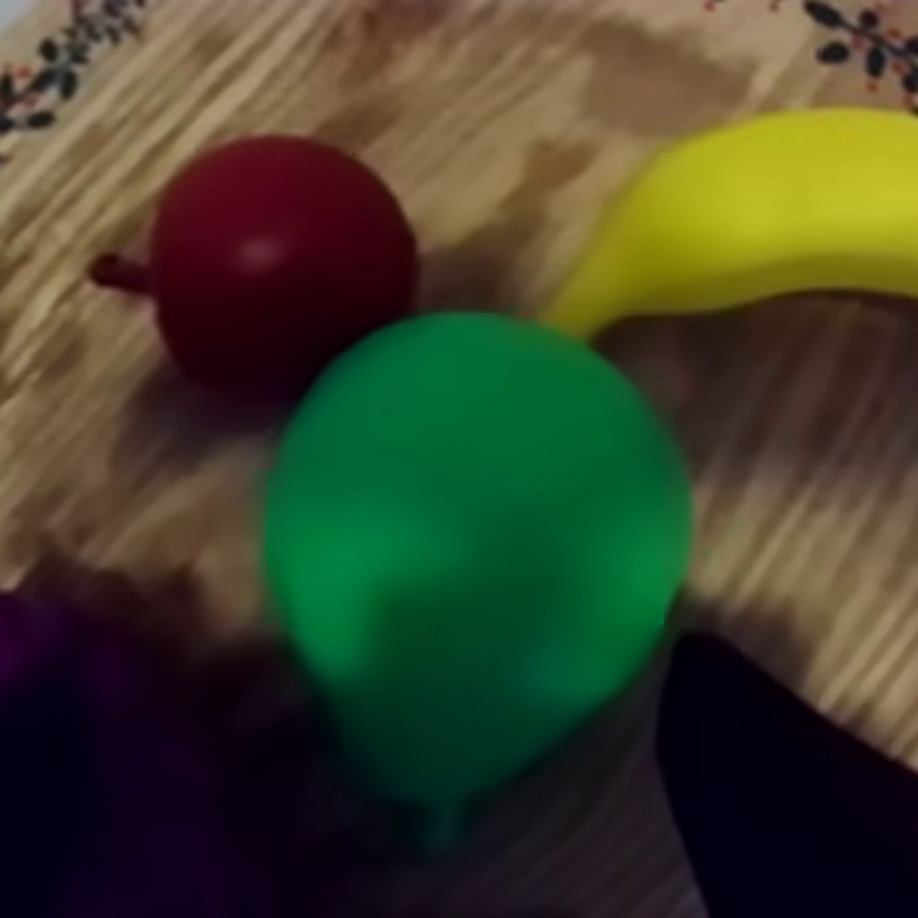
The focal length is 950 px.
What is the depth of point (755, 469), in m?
0.17
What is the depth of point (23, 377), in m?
0.19
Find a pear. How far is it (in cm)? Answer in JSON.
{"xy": [474, 550], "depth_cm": 12.1}
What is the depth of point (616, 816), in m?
0.16
